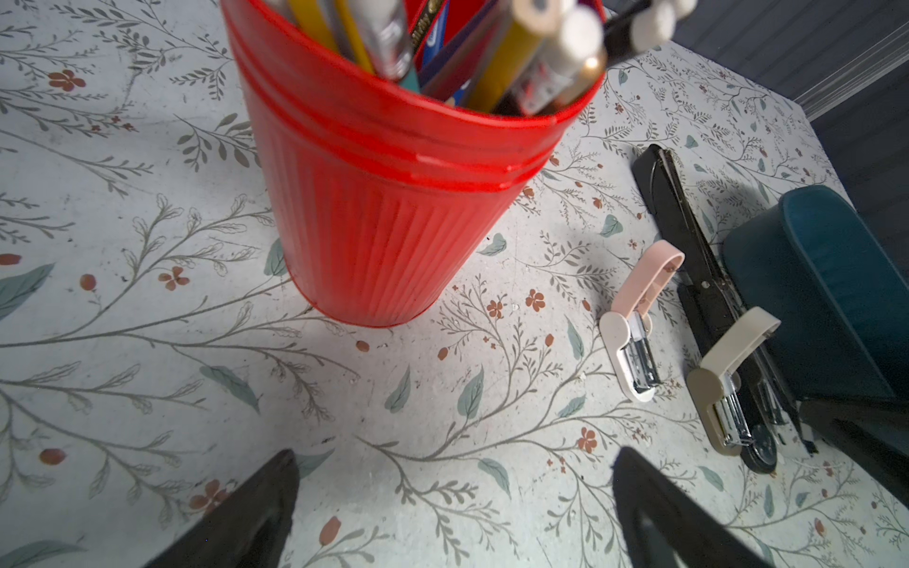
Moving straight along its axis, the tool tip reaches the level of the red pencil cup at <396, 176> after 14mm.
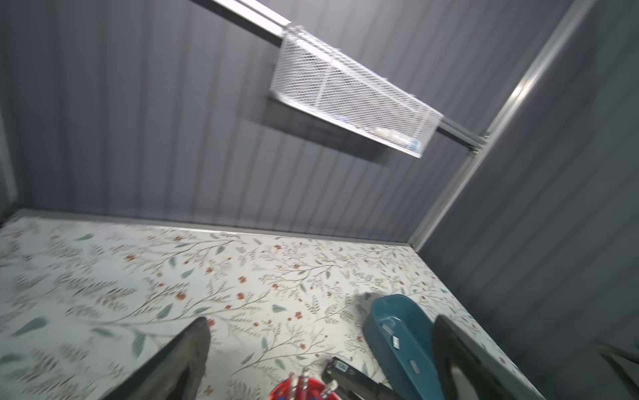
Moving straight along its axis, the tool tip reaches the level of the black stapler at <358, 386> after 137mm.
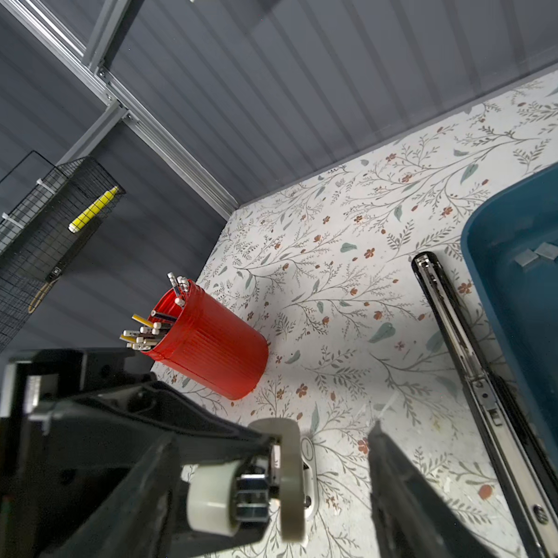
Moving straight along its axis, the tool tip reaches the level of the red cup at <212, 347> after 264mm.
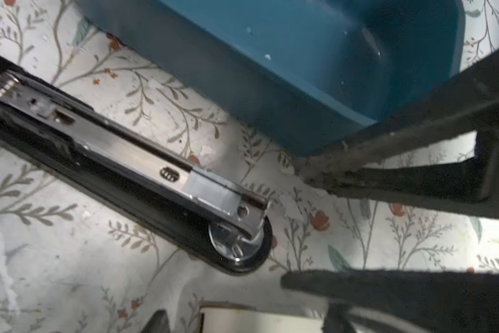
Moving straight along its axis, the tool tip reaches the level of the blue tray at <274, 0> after 220mm.
